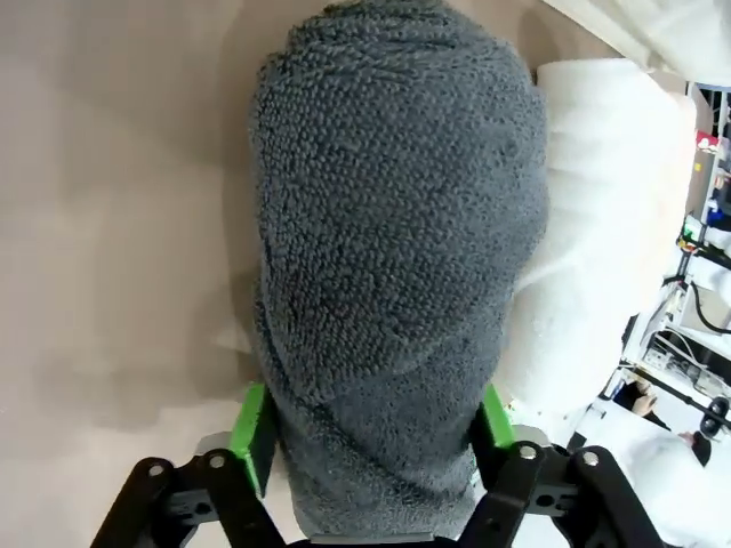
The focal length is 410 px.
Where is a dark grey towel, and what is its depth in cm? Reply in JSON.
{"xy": [388, 252], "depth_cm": 8.1}
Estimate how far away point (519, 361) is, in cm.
24.1
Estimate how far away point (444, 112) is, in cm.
7.2
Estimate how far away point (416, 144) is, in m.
0.073
